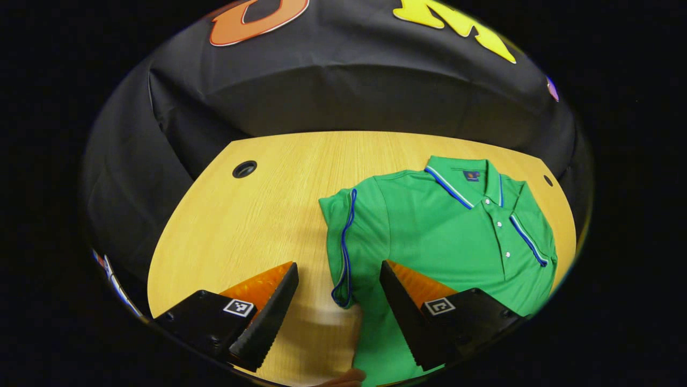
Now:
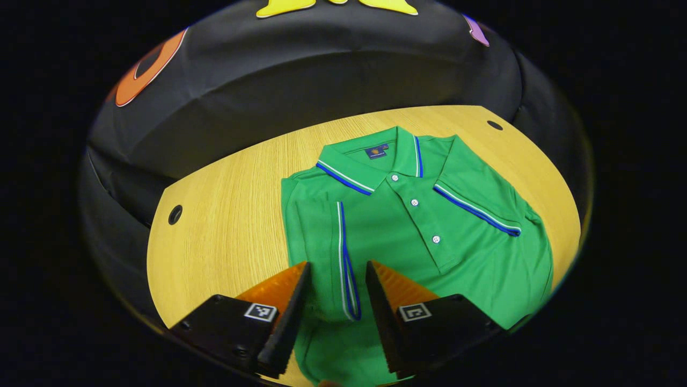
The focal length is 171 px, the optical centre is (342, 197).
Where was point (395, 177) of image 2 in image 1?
[487, 201]
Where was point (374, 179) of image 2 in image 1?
[474, 197]
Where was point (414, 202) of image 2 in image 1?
[499, 224]
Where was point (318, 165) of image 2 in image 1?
[427, 171]
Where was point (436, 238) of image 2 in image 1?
[507, 254]
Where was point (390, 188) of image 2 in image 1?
[484, 208]
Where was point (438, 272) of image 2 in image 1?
[503, 278]
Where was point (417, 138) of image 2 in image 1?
[500, 175]
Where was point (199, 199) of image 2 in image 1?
[284, 162]
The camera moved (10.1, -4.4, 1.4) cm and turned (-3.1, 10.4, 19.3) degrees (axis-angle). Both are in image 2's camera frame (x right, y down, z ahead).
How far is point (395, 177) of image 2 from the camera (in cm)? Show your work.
Match in image 1: (487, 201)
Lens distortion: too large to triangulate
Depth by eye: about 21.0 cm
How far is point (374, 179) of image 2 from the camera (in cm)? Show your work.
Match in image 1: (474, 197)
Lens distortion: too large to triangulate
Depth by eye: about 21.5 cm
